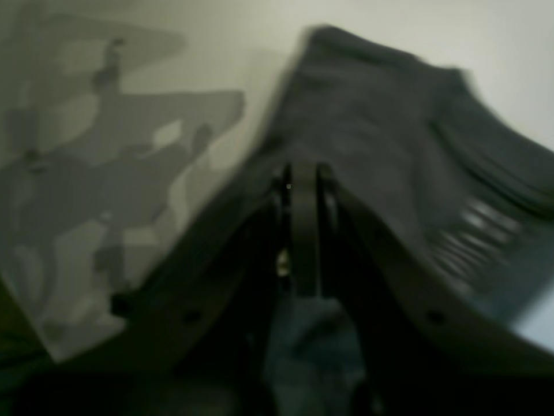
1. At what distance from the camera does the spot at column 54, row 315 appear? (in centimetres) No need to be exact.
24
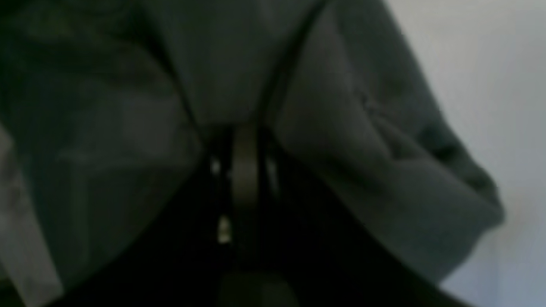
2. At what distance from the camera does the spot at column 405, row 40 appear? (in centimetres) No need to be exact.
12
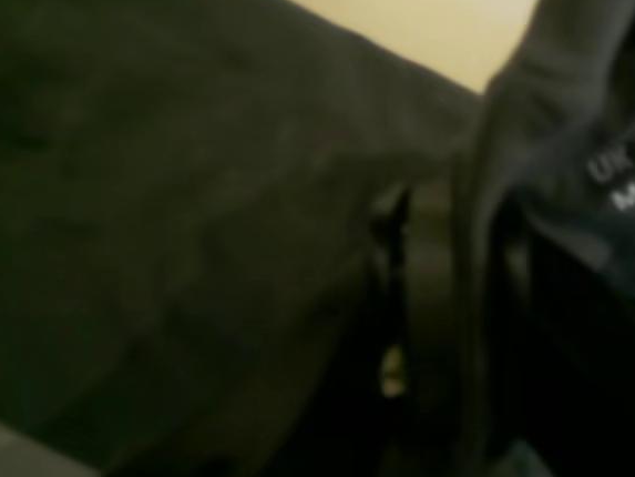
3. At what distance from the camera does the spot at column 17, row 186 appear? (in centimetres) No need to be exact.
22
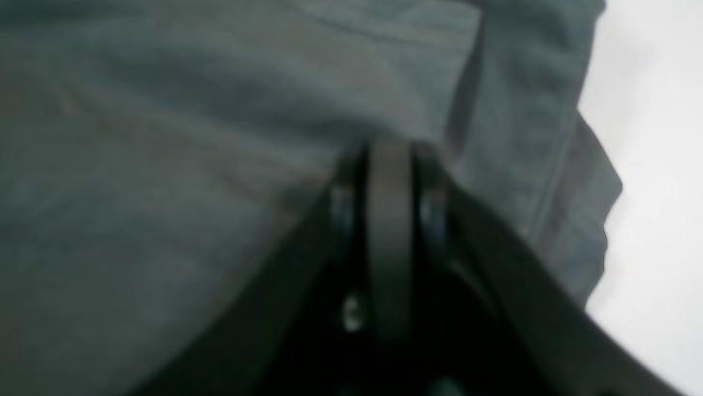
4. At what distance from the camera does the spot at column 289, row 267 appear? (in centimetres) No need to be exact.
8
